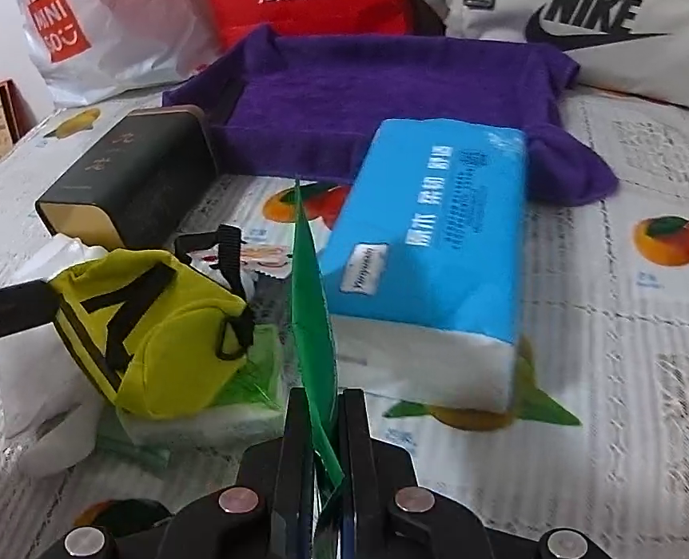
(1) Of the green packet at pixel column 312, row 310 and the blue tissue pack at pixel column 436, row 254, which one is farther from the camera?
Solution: The blue tissue pack
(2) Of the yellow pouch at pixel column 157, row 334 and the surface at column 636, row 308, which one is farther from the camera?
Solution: The surface at column 636, row 308
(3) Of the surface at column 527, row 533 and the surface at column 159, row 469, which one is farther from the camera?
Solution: The surface at column 159, row 469
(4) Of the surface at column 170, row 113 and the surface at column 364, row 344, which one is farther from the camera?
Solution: The surface at column 170, row 113
